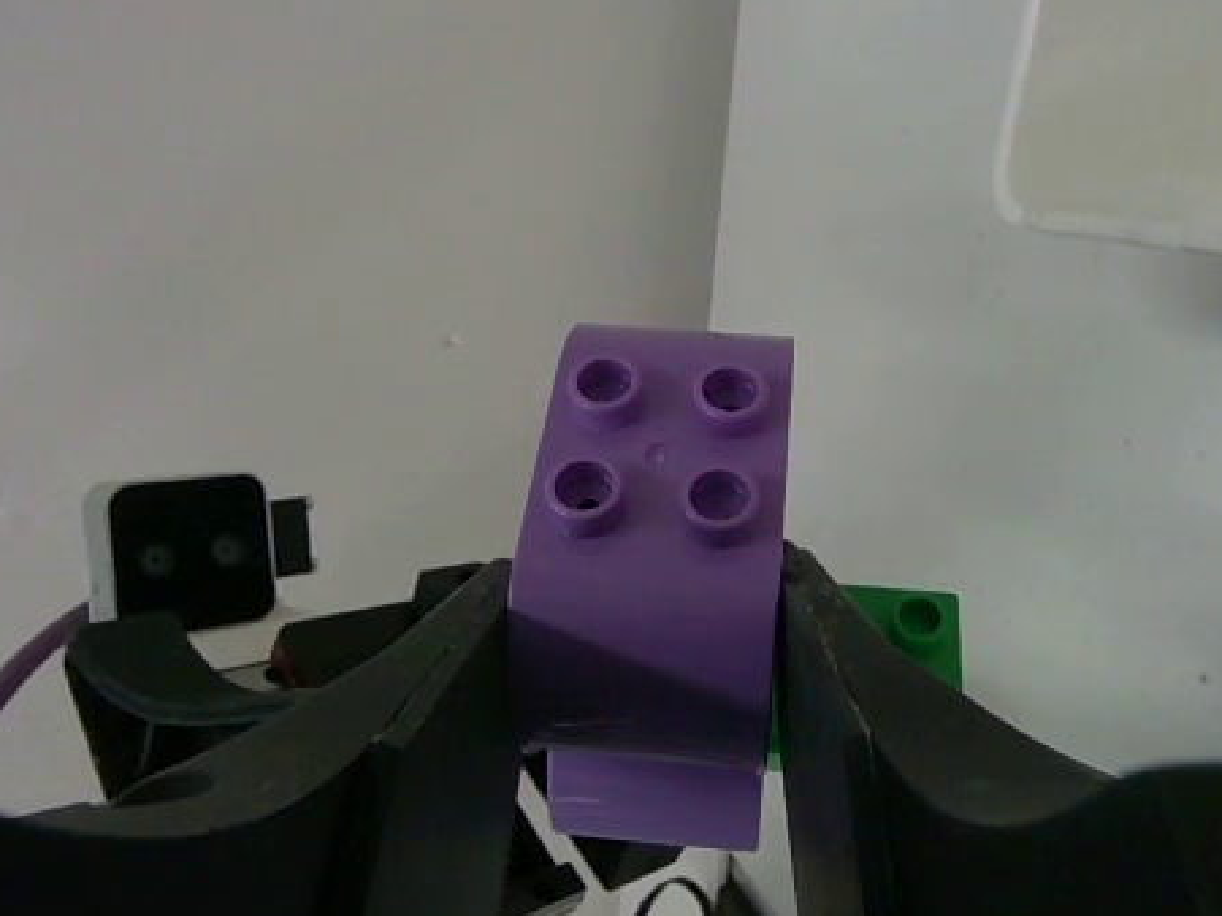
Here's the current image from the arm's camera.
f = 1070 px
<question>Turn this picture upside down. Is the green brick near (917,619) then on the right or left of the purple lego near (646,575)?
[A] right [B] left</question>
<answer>B</answer>
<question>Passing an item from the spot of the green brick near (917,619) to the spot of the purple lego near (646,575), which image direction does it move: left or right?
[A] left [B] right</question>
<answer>A</answer>
